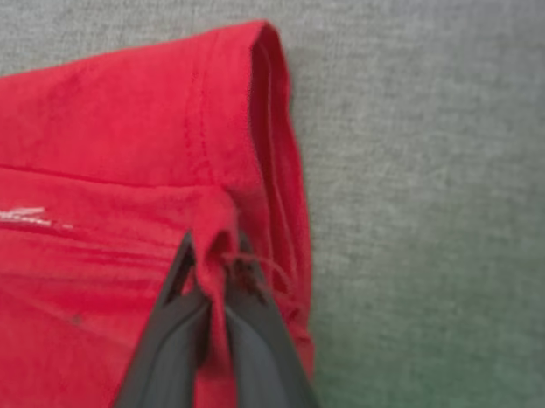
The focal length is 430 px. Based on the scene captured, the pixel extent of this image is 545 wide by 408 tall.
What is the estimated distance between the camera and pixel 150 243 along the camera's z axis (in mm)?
111

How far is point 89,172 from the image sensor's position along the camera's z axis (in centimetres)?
11.8

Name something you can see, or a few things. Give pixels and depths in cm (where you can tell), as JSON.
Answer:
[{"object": "red hem", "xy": [220, 254]}, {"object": "cloth", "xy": [2, 192], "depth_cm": 11.9}]

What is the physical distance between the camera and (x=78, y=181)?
11.7 centimetres

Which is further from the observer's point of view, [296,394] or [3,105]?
[3,105]

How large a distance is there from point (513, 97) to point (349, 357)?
0.245 ft

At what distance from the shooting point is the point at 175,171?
11.1 centimetres

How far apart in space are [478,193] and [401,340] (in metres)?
0.040

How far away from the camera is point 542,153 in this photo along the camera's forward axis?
109mm

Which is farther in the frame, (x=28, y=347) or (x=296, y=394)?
(x=28, y=347)

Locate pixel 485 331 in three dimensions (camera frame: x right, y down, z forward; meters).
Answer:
(0.049, 0.030, 0.105)

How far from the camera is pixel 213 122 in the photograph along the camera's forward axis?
10.6 cm

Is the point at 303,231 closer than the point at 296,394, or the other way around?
the point at 296,394

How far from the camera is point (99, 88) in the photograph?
118 mm

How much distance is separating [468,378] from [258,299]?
0.187 ft

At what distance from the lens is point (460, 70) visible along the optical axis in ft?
0.375

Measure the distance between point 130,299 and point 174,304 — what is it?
3.9cm

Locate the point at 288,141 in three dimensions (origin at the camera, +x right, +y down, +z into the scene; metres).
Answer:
(0.004, -0.017, 0.116)
